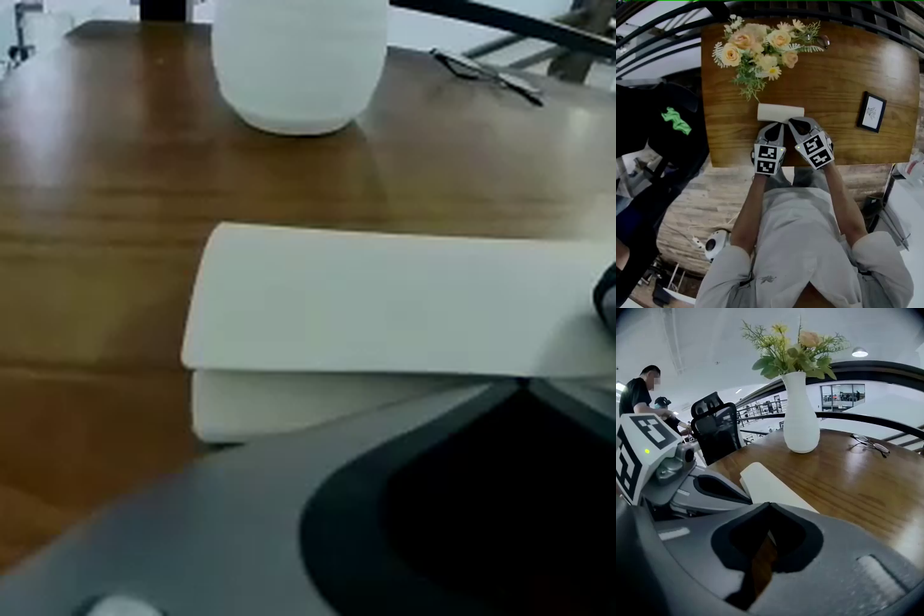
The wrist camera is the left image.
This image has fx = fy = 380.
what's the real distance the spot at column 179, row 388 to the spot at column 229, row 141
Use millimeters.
143 millimeters
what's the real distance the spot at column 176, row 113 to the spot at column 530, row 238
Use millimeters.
224 millimeters
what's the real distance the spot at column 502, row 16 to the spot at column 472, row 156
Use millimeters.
379 millimeters
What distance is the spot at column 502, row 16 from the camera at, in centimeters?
38.9 centimeters
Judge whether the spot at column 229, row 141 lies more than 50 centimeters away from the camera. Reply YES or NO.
NO
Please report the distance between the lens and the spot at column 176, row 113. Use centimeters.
23.8 centimeters
